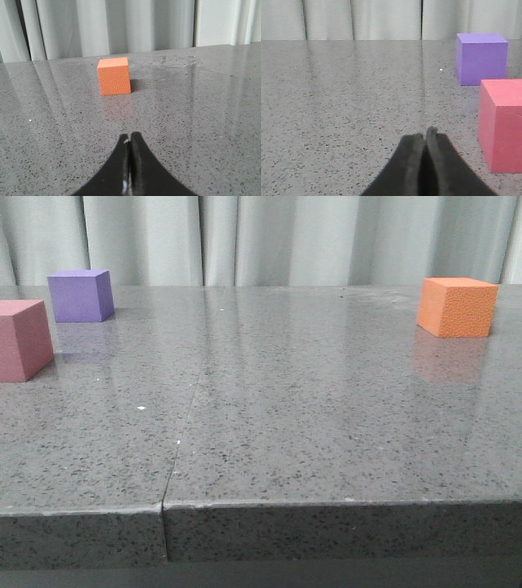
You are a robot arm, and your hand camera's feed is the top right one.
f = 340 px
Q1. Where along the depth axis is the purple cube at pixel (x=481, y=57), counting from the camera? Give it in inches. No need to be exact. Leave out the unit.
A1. 18

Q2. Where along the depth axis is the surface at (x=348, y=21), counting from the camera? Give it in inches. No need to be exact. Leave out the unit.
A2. 28

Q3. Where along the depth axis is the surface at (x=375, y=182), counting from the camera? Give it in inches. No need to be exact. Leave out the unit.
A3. 3

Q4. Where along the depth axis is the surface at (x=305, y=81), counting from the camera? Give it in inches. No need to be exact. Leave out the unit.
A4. 20

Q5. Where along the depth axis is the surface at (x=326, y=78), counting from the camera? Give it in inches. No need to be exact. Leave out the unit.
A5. 20

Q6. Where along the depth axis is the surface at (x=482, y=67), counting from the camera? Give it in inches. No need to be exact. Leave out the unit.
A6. 18

